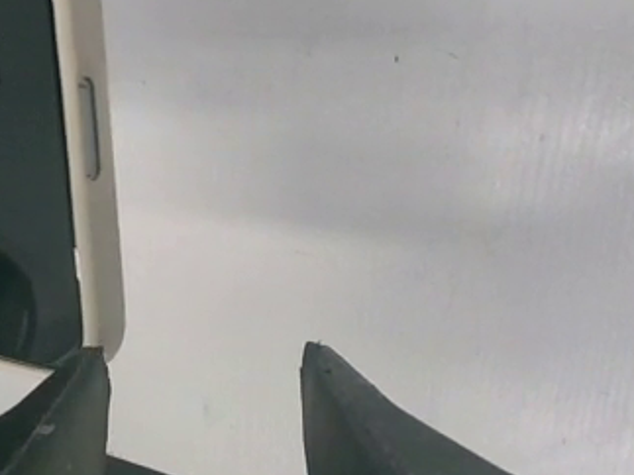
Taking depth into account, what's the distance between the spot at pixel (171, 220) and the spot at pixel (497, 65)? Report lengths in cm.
Just about 17.3 cm.
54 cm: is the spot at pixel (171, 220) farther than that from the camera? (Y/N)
N
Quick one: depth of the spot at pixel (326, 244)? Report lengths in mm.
It's roughly 358 mm from the lens.
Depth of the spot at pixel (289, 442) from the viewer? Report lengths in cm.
I'd say 37.7 cm.
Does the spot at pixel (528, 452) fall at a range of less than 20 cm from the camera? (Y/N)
N
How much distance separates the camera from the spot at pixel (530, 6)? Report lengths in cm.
I'd say 31.4 cm.
